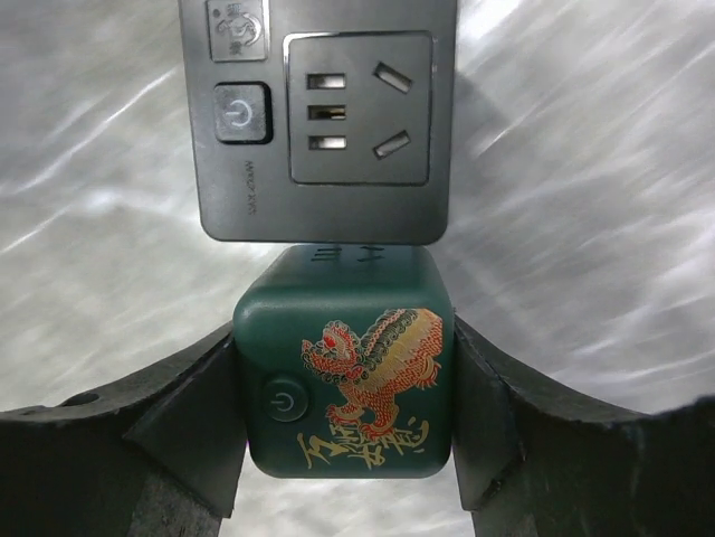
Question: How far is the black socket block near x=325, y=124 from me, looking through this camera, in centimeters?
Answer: It's roughly 9.3 centimeters from the lens.

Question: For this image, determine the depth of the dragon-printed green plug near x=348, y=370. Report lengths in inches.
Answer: I'd say 4.3 inches.

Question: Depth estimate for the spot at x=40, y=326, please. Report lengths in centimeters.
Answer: 24.7 centimeters.

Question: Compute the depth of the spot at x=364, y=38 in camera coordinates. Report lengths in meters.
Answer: Somewhere near 0.087 meters.

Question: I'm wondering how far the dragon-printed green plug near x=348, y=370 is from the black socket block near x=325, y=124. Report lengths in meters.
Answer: Approximately 0.058 meters.

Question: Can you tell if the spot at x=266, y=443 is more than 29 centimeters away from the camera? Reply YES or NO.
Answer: NO.

